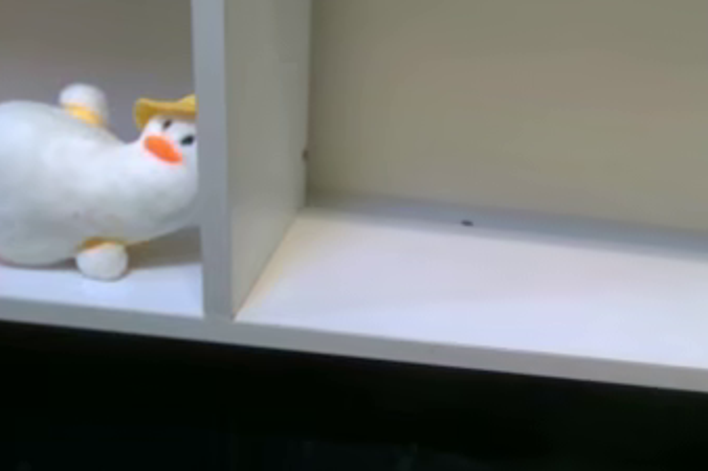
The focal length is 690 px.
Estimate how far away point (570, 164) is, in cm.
47.1
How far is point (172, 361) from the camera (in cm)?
42.4
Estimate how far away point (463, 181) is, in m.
0.475
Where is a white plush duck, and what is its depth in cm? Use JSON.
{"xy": [70, 193], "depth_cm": 30.3}
